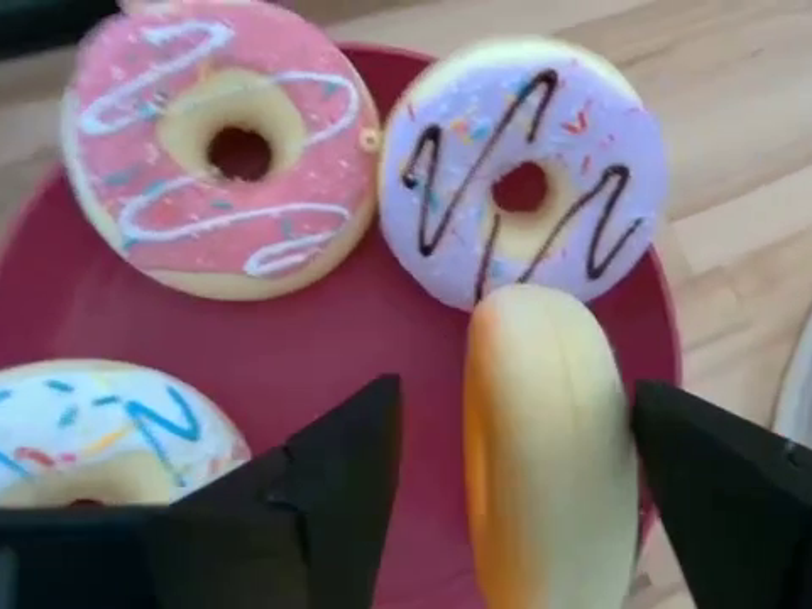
Operator: As the wrist camera sees it, which direction, right or left, brings the gripper toward contact with the pink donut at (198, 68)?
Robot: left
Operator: Mirror this picture across its vertical midline: is the pink donut at (198, 68) now left or right of centre?
Robot: right
